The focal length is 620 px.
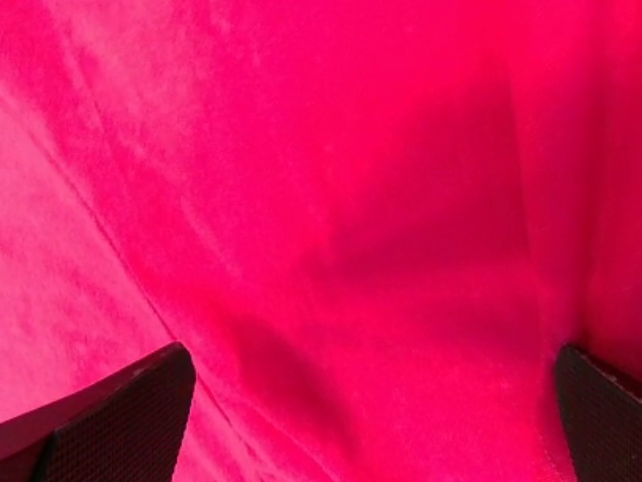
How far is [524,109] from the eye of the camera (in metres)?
0.12

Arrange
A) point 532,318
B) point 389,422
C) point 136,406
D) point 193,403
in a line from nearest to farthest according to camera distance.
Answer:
point 136,406
point 532,318
point 389,422
point 193,403

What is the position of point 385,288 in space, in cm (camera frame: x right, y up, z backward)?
(1.6, -1.2, -15.4)

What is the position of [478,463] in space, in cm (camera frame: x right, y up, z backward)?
(4.4, -6.2, -16.6)

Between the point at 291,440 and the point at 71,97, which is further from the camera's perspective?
the point at 291,440

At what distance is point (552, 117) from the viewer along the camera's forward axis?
0.12m

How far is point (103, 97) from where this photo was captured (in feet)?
0.52

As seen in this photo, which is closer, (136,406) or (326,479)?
(136,406)

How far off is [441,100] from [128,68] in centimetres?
7.5

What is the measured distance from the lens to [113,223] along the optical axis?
175 millimetres

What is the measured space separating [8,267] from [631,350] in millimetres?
181

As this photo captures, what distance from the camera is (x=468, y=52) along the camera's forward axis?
4.89 inches

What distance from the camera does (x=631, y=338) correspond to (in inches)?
5.22

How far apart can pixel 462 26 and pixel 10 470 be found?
107 mm

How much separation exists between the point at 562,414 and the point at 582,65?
0.08m

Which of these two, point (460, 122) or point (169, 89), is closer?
point (460, 122)

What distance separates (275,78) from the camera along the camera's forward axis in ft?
0.46

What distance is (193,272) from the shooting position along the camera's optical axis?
173 millimetres

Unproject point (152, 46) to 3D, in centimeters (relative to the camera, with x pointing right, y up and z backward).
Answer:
(-3.8, 4.4, -14.9)

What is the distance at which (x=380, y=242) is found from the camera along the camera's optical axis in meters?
0.15

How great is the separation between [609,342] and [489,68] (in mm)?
67

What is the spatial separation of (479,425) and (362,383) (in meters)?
0.03

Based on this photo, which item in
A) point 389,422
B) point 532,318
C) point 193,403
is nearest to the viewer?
point 532,318
